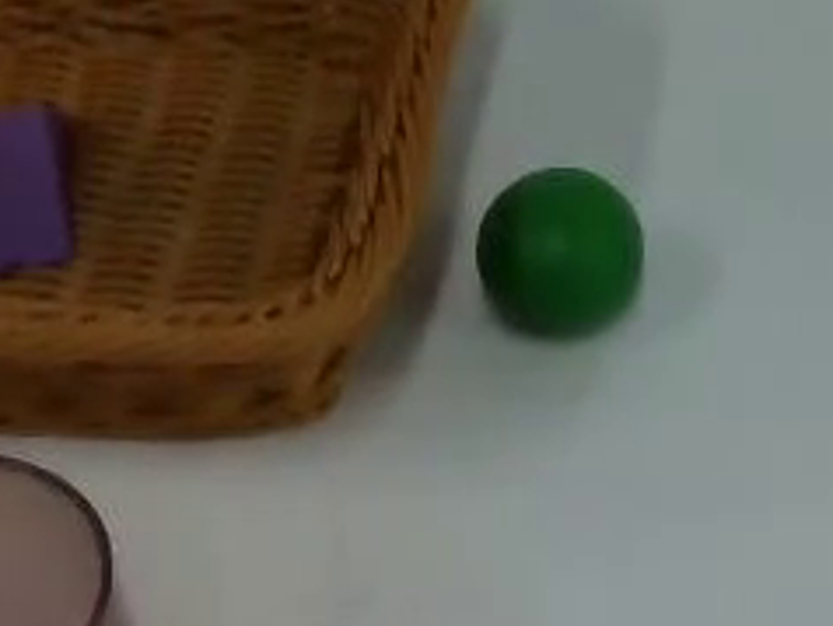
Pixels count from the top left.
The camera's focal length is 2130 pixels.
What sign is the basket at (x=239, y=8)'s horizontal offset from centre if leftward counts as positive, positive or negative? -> positive
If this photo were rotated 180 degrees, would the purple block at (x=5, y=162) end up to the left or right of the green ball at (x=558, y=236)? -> right
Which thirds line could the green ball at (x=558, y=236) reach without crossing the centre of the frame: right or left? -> right
